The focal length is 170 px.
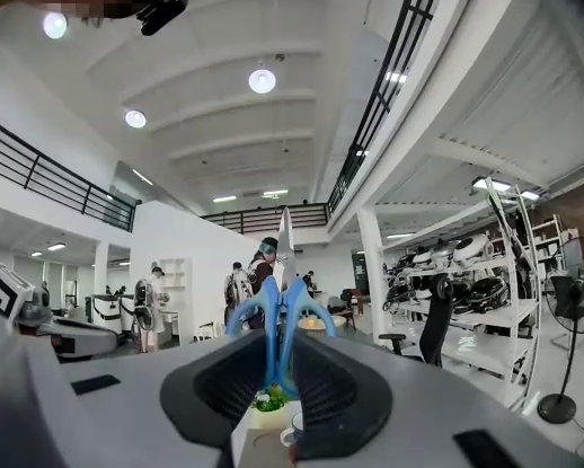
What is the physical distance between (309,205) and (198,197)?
19.314ft

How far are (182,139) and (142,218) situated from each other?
10.308ft

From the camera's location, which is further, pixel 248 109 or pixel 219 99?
pixel 248 109

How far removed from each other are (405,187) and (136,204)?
704.7 centimetres

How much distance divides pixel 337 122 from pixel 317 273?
4670 millimetres

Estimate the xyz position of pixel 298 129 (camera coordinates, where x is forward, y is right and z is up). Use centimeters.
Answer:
(558.0, 25.1, 368.3)

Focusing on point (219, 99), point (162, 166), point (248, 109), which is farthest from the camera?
point (162, 166)

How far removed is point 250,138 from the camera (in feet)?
18.32

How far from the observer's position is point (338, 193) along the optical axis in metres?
4.63

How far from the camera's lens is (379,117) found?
2.20 meters

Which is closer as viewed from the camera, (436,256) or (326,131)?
(436,256)

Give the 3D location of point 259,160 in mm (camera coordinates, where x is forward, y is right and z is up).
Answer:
(6648, -1271, 2992)

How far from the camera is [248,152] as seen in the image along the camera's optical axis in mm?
6181

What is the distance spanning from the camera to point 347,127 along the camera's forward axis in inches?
207.72

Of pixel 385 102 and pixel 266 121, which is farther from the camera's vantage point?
pixel 266 121

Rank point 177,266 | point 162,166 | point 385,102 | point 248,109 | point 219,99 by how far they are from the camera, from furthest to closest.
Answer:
point 162,166 > point 248,109 > point 219,99 > point 177,266 > point 385,102

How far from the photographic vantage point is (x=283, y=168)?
7.23 m

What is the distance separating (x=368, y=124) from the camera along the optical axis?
2574 mm

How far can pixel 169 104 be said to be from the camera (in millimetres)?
3733

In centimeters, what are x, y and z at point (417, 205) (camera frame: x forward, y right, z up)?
(352.0, 291.0, 69.2)

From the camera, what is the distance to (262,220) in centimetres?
559.8

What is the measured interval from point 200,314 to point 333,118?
18.691ft

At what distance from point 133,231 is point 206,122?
13.307ft
